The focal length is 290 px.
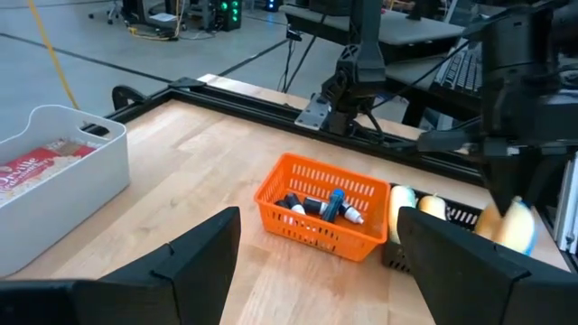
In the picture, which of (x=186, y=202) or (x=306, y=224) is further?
(x=186, y=202)

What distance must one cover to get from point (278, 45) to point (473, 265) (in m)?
4.433

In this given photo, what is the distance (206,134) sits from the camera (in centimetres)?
53.3

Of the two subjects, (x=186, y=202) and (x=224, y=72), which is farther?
(x=224, y=72)

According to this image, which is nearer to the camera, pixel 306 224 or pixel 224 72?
pixel 306 224

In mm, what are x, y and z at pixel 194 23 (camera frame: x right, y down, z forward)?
(-1445, -2127, 4340)

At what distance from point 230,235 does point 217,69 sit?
3.275 m

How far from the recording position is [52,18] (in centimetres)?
379.0

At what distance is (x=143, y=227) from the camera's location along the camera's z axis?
349 mm

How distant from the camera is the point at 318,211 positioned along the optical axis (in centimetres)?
39.2

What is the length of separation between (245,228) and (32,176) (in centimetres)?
25.2

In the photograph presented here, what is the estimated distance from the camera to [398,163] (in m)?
0.542

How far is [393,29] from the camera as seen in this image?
3.100ft

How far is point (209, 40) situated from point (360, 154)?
12.988ft

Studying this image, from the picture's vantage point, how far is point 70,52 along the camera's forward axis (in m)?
2.971

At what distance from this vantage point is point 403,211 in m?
0.105

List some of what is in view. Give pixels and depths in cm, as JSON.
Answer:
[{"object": "held doughnut", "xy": [511, 225], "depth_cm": 29.5}]

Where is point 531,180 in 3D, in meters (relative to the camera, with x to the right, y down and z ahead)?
(0.239, 0.015, 0.288)
